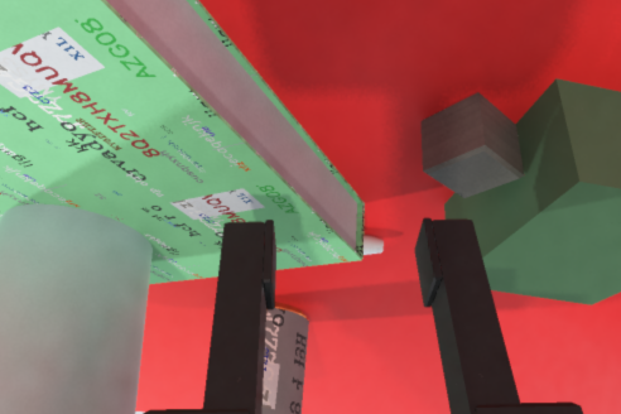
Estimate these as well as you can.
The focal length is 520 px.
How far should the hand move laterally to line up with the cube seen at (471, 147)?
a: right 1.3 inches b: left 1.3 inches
a: right 1.3 inches
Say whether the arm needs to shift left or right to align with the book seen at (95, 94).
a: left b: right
a: left
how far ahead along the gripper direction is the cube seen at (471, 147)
0.7 inches
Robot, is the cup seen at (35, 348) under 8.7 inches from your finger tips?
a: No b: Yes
b: Yes
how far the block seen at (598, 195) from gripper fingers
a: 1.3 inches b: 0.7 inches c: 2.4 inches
c: 2.4 inches
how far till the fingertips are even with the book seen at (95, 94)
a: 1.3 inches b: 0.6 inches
b: 0.6 inches
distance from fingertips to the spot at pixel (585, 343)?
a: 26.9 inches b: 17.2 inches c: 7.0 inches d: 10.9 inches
d: 10.9 inches
